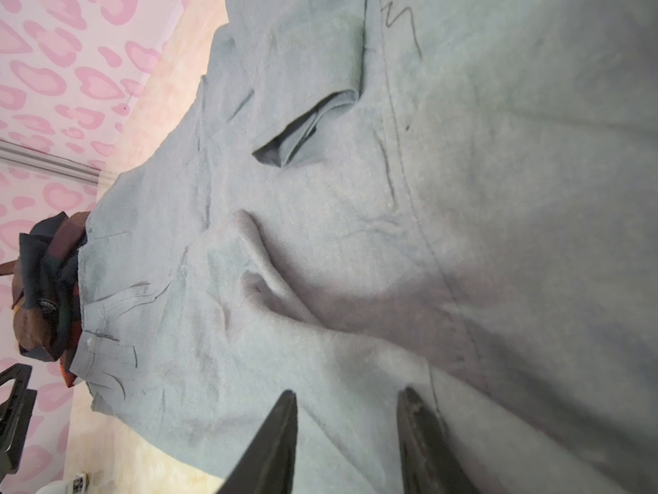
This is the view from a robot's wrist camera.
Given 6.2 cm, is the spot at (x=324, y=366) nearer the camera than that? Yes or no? No
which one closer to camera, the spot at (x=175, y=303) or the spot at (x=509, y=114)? spot at (x=509, y=114)
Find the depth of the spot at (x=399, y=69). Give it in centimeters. 12.5
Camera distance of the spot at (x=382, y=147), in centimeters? 12.2
